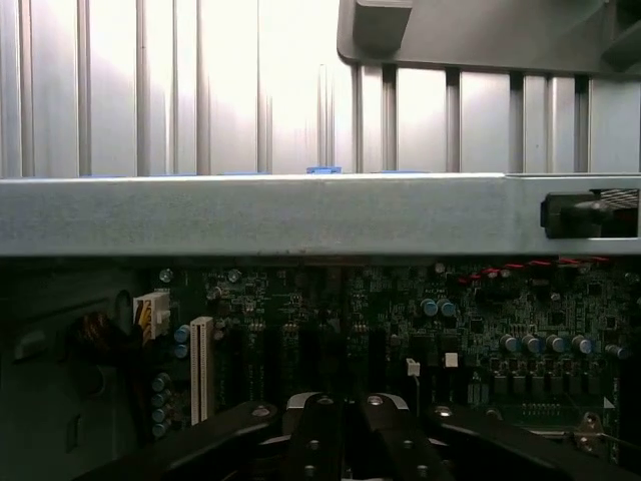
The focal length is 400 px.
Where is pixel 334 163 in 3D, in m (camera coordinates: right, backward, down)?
(0.009, -0.248, -0.051)

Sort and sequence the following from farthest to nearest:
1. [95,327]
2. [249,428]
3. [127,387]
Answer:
[127,387] > [95,327] > [249,428]

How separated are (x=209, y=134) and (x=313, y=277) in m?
0.112

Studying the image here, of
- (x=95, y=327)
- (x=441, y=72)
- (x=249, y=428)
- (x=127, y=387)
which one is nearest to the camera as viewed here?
(x=249, y=428)

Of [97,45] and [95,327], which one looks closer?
[95,327]

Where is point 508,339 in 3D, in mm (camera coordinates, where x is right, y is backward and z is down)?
(106, -220, 53)

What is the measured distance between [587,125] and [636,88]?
0.036 metres

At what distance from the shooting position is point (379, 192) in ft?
0.264

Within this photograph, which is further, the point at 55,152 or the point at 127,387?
the point at 55,152

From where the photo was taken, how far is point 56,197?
84 millimetres

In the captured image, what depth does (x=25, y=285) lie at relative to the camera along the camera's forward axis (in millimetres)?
151

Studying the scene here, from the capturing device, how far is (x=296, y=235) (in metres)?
0.082

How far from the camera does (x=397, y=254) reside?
8.1 cm

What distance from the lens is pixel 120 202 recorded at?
83 mm

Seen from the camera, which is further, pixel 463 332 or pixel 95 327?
pixel 463 332

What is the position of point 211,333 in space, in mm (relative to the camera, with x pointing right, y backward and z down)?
(-63, -230, 51)

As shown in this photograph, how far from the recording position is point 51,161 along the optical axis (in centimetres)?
25.2

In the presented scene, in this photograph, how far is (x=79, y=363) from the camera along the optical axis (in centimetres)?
18.4

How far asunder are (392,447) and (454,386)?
0.160 m

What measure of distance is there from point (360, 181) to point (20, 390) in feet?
0.515

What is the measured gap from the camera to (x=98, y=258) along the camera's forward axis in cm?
8.5

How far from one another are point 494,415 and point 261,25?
0.905ft

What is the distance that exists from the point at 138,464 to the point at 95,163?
225mm
